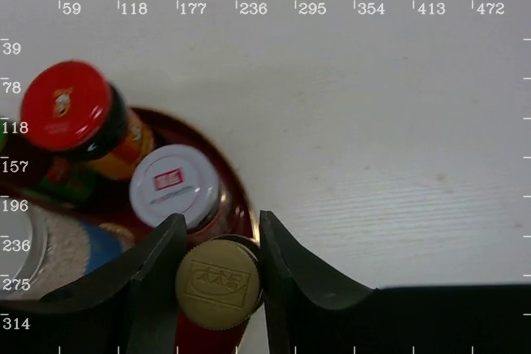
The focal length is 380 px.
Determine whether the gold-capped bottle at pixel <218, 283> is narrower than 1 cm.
No

